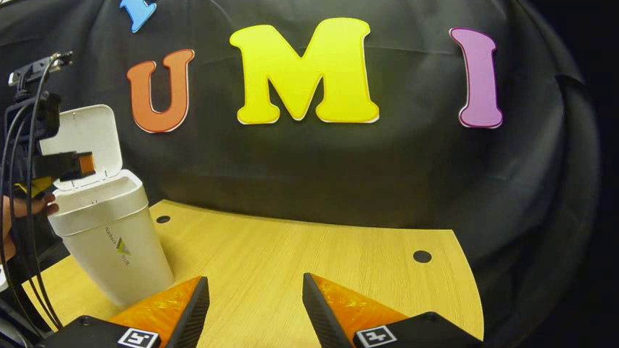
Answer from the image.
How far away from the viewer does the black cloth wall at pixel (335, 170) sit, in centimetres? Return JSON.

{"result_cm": 59.3}

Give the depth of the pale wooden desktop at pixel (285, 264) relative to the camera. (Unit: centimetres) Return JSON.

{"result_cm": 52.2}

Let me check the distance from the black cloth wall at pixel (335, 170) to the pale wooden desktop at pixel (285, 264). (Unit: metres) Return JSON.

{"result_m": 0.292}

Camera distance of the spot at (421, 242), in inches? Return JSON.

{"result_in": 23.1}

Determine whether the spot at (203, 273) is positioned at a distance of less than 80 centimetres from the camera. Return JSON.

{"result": true}

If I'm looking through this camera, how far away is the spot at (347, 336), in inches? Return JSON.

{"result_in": 3.0}

